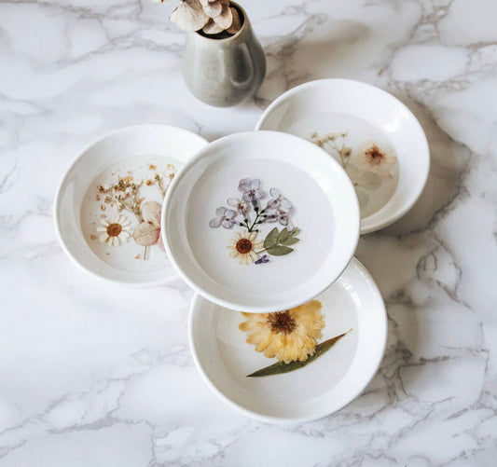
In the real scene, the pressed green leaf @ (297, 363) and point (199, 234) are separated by 9.3 centimeters, point to point.
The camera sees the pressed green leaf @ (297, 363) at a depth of 49.2 centimeters.
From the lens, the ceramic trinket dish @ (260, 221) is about 46.2 centimeters away.
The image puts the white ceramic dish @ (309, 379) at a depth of 48.9 centimeters.
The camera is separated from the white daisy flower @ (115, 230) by 51.2 centimeters.
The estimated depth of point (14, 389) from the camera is 51.4 centimeters.
